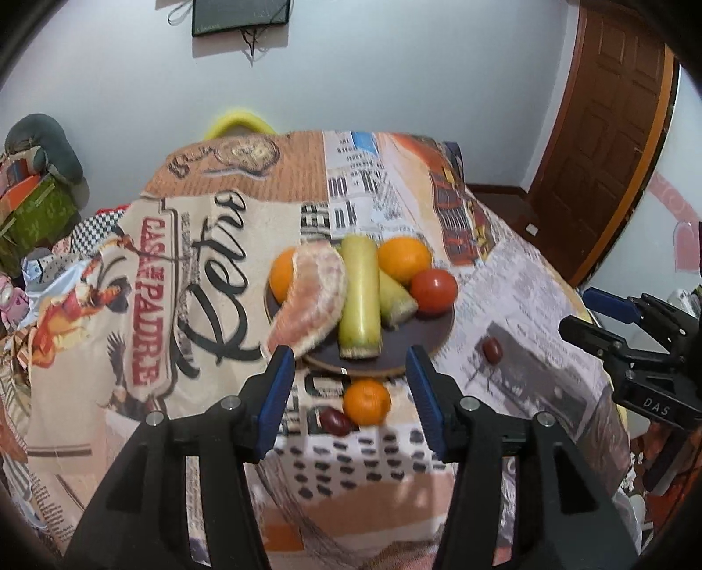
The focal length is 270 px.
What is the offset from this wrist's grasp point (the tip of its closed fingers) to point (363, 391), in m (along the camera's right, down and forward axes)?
(0.009, 0.048, 0.061)

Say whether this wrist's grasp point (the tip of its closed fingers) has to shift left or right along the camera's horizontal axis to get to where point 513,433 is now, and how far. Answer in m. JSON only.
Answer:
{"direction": "right", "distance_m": 0.047}

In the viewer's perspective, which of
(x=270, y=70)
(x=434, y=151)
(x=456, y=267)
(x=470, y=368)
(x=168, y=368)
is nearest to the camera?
(x=168, y=368)

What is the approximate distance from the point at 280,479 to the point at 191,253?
0.276 metres

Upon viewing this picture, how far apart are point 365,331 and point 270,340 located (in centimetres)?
7.5

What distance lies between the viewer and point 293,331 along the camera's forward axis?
19.9 cm

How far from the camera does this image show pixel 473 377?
236 mm

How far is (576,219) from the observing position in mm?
1421

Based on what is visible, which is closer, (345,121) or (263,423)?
(263,423)

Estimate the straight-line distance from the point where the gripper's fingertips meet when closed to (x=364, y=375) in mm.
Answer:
83

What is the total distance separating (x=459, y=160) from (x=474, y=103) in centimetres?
43.2

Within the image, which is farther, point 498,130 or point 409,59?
point 498,130

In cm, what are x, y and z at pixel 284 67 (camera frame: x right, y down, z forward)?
(-29.1, -93.9, 87.3)

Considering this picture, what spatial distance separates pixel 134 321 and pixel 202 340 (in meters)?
0.084

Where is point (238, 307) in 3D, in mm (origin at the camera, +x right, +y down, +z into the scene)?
(-116, 26, 261)

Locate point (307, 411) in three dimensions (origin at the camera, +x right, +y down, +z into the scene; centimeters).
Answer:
(-3.6, 10.5, 19.9)

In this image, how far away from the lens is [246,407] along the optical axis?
2.81 inches

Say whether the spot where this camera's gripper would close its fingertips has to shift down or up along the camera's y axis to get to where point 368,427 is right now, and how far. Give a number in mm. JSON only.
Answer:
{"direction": "down", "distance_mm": 82}

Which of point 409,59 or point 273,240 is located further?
point 409,59

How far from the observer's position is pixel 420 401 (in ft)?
0.277

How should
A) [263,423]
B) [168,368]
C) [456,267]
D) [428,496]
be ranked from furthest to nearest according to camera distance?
[456,267], [168,368], [428,496], [263,423]

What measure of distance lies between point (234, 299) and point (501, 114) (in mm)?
1903

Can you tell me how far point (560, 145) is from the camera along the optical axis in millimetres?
1351

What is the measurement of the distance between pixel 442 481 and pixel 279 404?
0.554 feet

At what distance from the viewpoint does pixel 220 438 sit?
5.7 centimetres

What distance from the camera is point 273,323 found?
0.202m

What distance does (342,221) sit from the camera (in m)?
0.389
